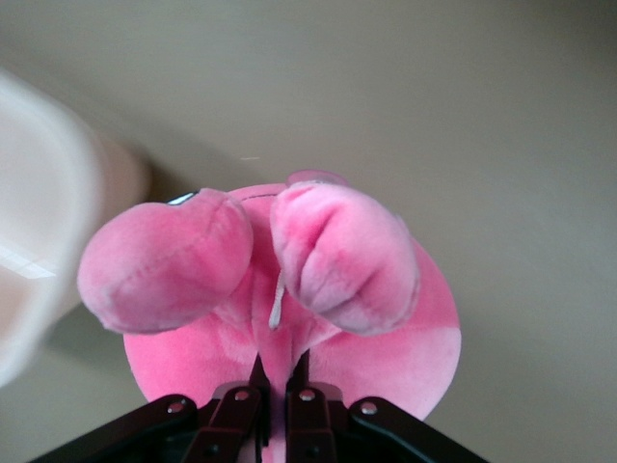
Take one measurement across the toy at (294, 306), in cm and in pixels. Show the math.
Actual size: about 16.5 cm
Edge pixels: (128, 357), (435, 264)
Size in pixels = sqrt((435 - 128)^2 + (357 - 264)^2) = 321 px
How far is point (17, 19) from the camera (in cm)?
35.6
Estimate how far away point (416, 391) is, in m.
0.196
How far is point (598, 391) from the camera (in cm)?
43.3
